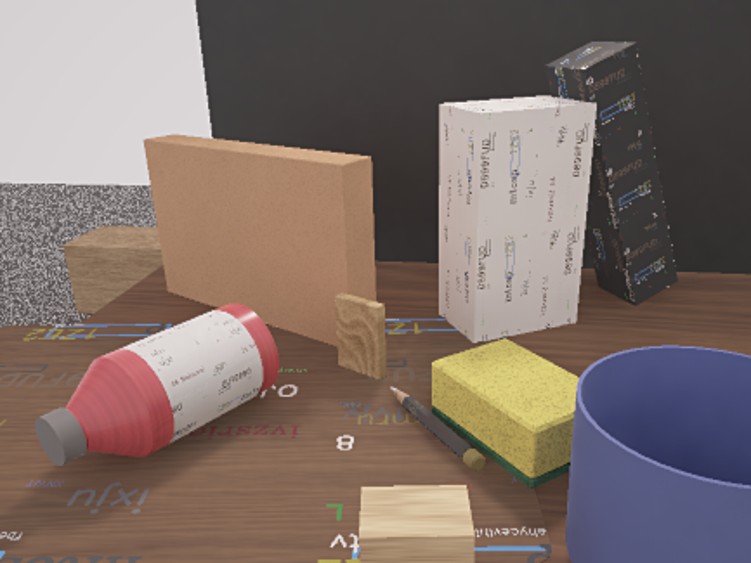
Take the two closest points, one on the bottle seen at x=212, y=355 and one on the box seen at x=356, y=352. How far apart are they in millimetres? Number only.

63

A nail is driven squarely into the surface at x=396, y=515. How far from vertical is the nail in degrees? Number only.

0

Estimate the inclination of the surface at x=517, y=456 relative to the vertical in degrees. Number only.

1

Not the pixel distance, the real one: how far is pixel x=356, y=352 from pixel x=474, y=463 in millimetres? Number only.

146

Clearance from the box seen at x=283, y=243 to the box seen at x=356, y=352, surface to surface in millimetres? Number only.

18

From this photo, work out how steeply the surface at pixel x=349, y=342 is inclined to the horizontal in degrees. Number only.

90

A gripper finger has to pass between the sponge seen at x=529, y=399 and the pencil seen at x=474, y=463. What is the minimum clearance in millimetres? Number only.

5

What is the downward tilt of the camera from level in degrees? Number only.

21

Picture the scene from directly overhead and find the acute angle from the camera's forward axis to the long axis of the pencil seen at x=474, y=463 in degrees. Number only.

27

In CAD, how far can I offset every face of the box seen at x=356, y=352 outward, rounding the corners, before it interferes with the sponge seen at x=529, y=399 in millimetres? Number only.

57

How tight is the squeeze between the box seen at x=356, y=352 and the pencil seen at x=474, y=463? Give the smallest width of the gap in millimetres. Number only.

21

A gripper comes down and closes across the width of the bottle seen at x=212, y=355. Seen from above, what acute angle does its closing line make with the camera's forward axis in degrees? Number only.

51

